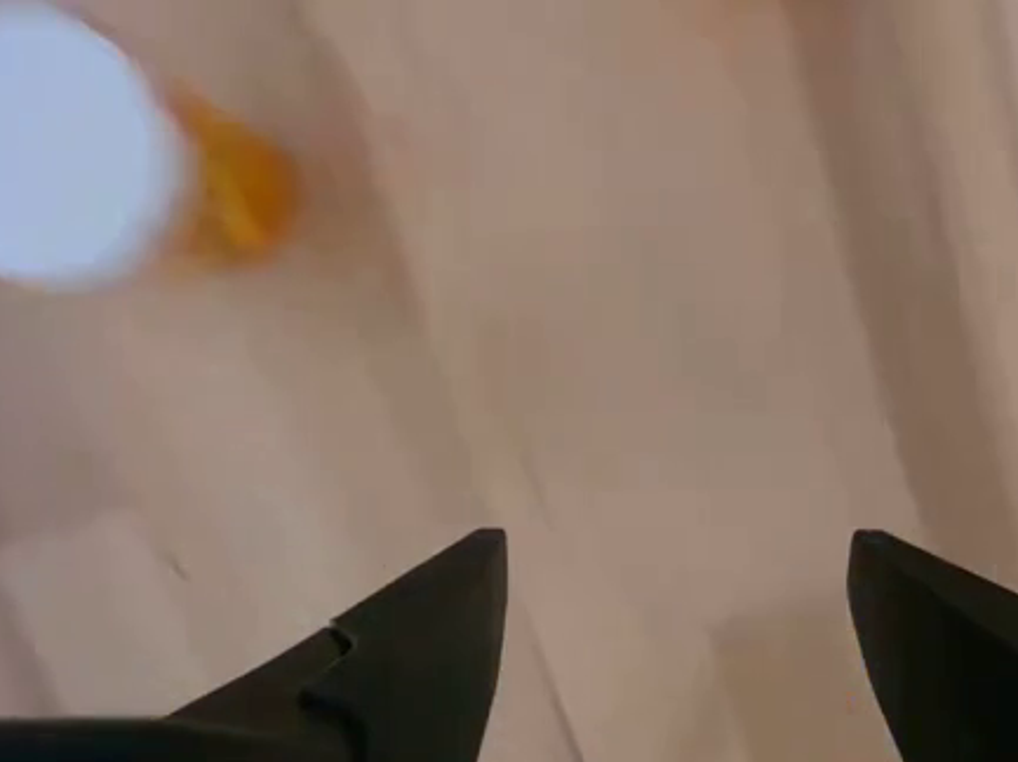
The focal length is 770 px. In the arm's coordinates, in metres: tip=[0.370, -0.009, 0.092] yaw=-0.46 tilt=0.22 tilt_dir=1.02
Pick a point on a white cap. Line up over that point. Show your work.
White cap: at (34, 144)
Where the gripper would land: (648, 445)
Offset right in the picture ≈ -0.107 m
Offset up in the picture ≈ 0.062 m
Picture right, in the arm's axes = (cos(yaw), sin(yaw)) = (cos(-0.46), sin(-0.46)) = (0.896, -0.444)
Picture up, in the arm's axes = (-sin(yaw), cos(yaw)) = (0.444, 0.896)
Move = offset right · picture right + offset up · picture up = -0.107 · (0.896, -0.444) + 0.062 · (0.444, 0.896) = (-0.068, 0.103) m
New position = tip + move = (0.370, -0.009) + (-0.068, 0.103) = (0.302, 0.094) m
Length of the move = √((-0.068)² + 0.103²) = 0.123 m
Lined up already (within 0.02 m)? 0.123 ≥ 0.02, so no
